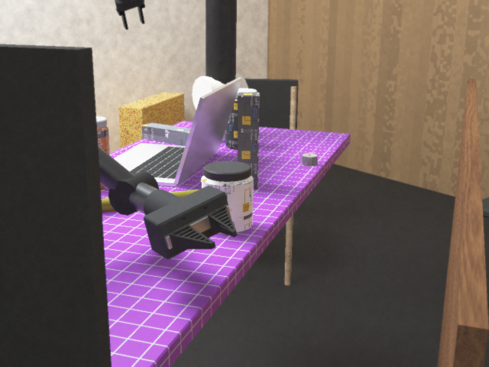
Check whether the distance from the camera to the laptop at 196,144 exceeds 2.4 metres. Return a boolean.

false

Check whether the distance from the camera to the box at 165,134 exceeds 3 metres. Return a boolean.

false

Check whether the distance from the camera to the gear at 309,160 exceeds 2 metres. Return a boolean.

false

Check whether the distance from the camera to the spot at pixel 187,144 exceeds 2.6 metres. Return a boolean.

false

